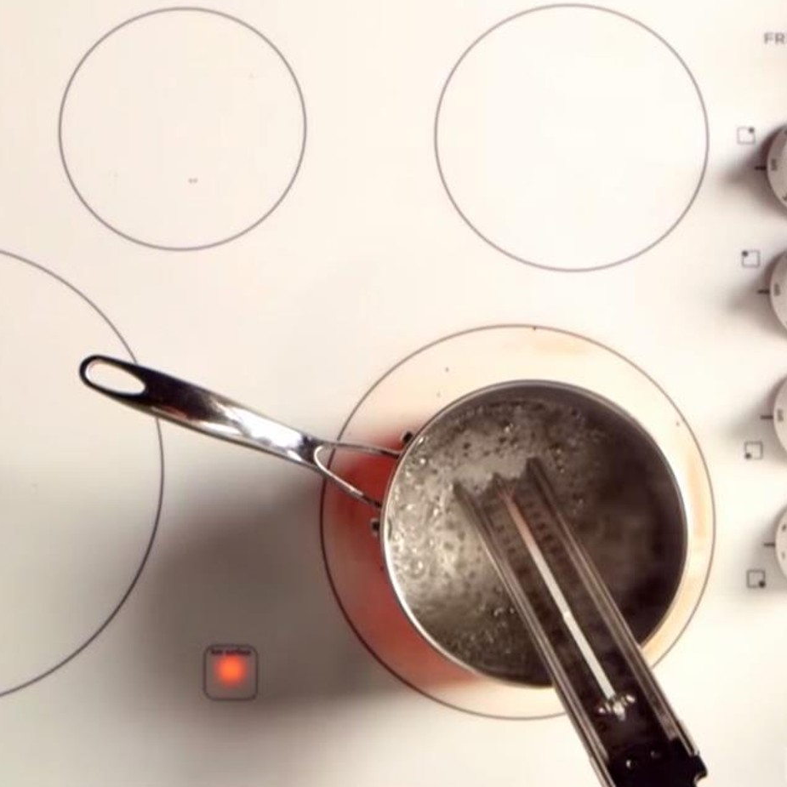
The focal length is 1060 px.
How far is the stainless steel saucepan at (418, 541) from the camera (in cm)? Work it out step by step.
Opposite edges: (93, 354), (537, 687)
Physical size ≈ 27.4 cm
Size in pixels = √((537 - 93)² + (687 - 354)²) = 555 px
Distance from the camera = focal length · physical size / size in pixels = 1060 · 27.4 / 555 = 52.3 cm
